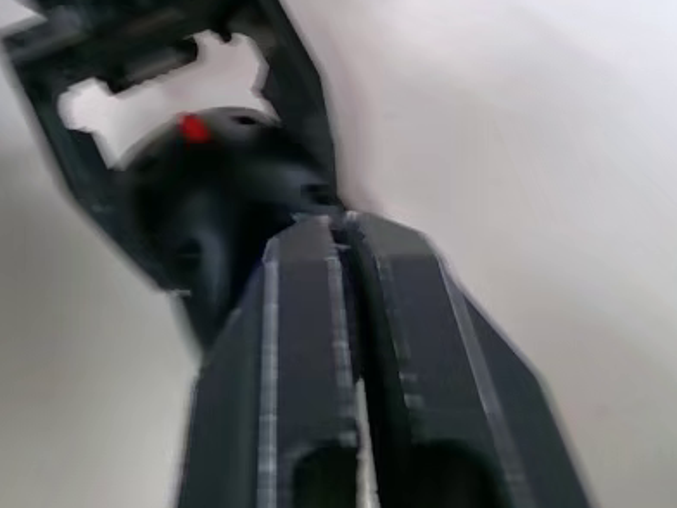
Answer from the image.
Operator: From where this photo was taken, how far away is the point at (x=349, y=294)?
Robot: approximately 0.079 m
Operator: Which one's further back, the point at (x=185, y=477) or the point at (x=190, y=232)?
Robot: the point at (x=190, y=232)
Operator: How far does the point at (x=394, y=85) sit from the point at (x=303, y=273)?
Robot: approximately 0.191 m
Operator: So how far away from us is the point at (x=394, y=85) in this picture?
Robot: approximately 0.253 m
